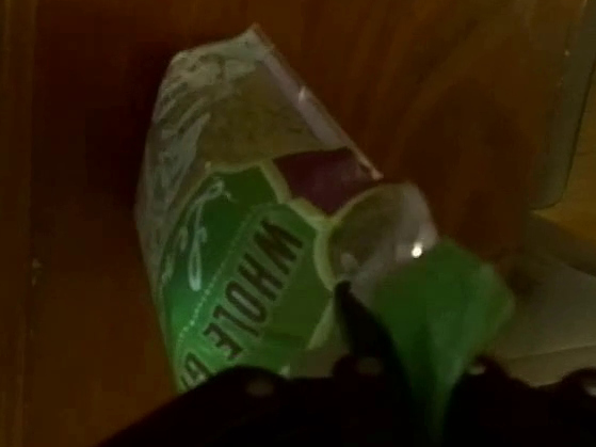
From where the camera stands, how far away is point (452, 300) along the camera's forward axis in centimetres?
14.3

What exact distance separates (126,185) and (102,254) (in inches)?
1.21

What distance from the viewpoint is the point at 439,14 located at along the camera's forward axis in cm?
36.0

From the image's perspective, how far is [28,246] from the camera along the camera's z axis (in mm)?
297

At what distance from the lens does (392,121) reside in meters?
0.367

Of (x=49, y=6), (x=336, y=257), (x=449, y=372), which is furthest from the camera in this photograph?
(x=49, y=6)

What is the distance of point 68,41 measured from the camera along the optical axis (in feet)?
0.922

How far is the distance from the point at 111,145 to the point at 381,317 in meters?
0.182

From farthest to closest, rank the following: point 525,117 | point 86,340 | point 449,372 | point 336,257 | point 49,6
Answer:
point 525,117 → point 86,340 → point 49,6 → point 336,257 → point 449,372

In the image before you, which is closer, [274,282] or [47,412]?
[274,282]

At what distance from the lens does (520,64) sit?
1.287 feet

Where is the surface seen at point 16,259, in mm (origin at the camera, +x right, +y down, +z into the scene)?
(-111, 14, 298)

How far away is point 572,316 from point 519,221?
0.638 meters

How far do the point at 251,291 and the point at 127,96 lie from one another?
0.466 feet

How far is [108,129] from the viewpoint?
0.979ft

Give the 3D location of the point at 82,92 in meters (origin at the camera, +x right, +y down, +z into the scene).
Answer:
(-0.081, -0.049, 0.289)

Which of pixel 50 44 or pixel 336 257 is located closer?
pixel 336 257

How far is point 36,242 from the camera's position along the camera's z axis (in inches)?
11.71

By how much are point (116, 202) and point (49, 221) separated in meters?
0.028

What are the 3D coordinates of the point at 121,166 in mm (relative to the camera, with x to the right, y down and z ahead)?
(-70, -22, 306)

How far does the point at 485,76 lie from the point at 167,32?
0.163 m

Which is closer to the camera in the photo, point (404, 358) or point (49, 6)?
point (404, 358)

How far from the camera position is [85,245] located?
12.19 inches
